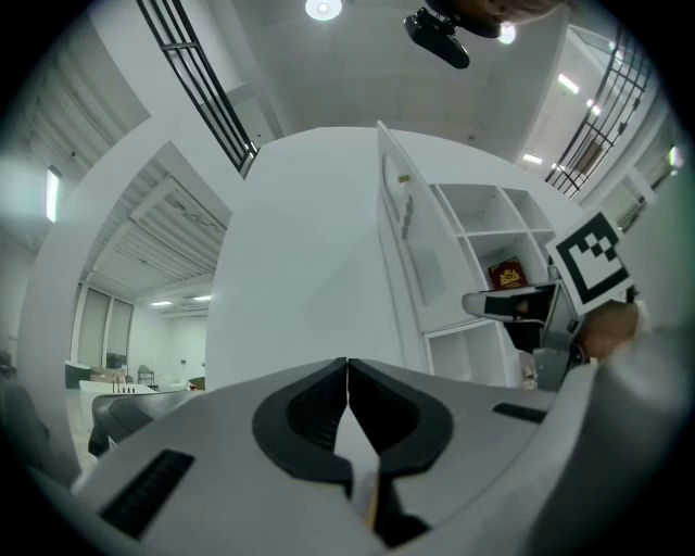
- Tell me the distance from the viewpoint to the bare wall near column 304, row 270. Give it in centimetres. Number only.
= 88
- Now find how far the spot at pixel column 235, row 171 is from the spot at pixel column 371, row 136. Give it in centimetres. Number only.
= 145
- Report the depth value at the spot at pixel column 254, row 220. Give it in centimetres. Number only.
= 112
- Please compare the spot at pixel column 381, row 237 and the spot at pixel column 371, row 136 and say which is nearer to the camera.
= spot at pixel column 381, row 237
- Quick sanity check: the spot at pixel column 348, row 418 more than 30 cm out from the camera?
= Yes.
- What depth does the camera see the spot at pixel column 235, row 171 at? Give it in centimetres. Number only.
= 124
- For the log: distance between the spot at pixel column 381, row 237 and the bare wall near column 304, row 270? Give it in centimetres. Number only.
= 46
